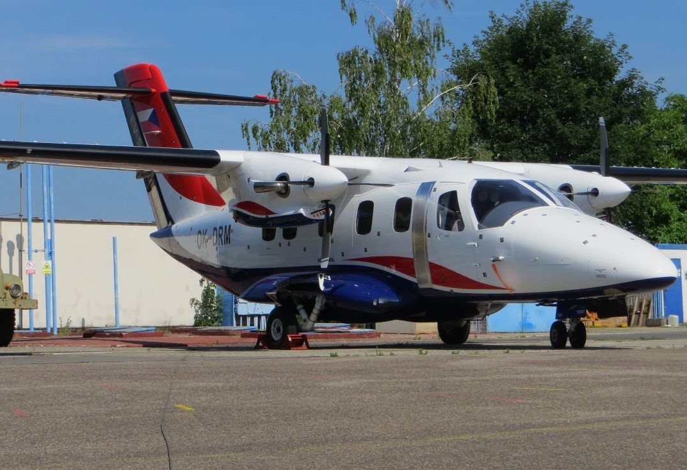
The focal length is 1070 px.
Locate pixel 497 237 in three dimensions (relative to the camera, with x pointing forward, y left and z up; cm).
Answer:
(1645, -237, -4)

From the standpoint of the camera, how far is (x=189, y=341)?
23330mm

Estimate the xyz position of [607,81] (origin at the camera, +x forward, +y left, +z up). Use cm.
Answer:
(5502, -1366, 794)

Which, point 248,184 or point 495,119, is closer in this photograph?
point 248,184

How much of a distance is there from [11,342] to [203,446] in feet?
59.0

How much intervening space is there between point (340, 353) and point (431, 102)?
23.9m

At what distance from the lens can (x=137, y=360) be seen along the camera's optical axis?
1389 centimetres

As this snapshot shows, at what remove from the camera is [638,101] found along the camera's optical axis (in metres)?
55.5

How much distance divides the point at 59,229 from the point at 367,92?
11531mm

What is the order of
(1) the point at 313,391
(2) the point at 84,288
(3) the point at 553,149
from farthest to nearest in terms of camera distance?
1. (3) the point at 553,149
2. (2) the point at 84,288
3. (1) the point at 313,391

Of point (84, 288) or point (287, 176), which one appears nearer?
point (287, 176)

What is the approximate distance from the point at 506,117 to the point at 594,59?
566 cm

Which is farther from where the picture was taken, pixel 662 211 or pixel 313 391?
pixel 662 211

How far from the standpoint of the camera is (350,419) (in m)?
7.62

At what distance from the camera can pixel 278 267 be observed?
20.3m

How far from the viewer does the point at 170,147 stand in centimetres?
2150

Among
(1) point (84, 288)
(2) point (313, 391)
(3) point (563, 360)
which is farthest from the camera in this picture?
(1) point (84, 288)

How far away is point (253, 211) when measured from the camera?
1924cm

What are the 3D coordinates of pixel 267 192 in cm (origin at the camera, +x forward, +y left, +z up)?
(1878, 134, 76)

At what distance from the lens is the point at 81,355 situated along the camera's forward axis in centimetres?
1611

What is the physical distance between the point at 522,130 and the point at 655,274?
1545 inches

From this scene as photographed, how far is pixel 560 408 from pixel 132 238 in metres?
30.1

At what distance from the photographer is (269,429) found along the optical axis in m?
7.14
